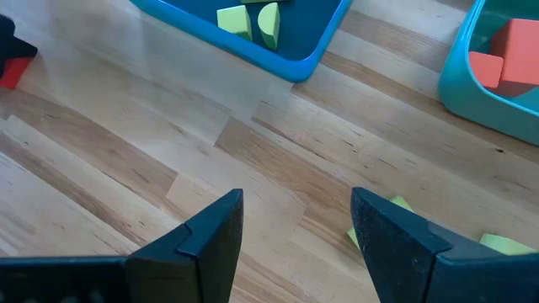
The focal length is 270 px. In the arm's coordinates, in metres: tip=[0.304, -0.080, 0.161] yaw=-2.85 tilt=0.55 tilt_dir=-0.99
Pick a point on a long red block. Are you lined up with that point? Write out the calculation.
Long red block: pixel (15, 64)
Going straight down, the gripper lands at: (314, 198)
Gap right in the picture: about -0.359 m
Gap up in the picture: about 0.162 m
Picture right, in the arm's axes = (cos(yaw), sin(yaw)) = (cos(-2.85), sin(-2.85)) = (-0.958, -0.287)
Picture up, in the arm's axes = (-sin(yaw), cos(yaw)) = (0.287, -0.958)
Move = gap right * picture right + gap up * picture up = -0.359 * (-0.958, -0.287) + 0.162 * (0.287, -0.958) = (0.390, -0.052) m
Target = tip + move = (0.304, -0.080) + (0.390, -0.052) = (0.694, -0.132) m
Distance to move = sqrt(0.390^2 + (-0.052)^2) = 0.393 m
Lined up (within 0.02 m)? 0.393 >= 0.02, so no
